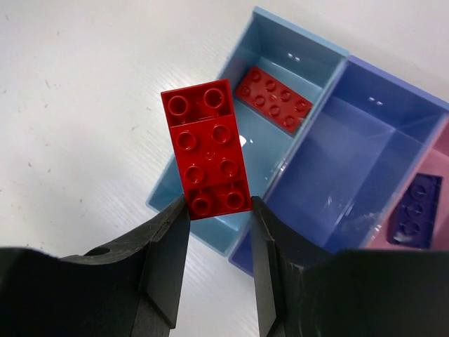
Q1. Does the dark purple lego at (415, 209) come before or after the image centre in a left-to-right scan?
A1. After.

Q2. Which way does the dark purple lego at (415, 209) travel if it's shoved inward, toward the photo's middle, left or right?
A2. Left.

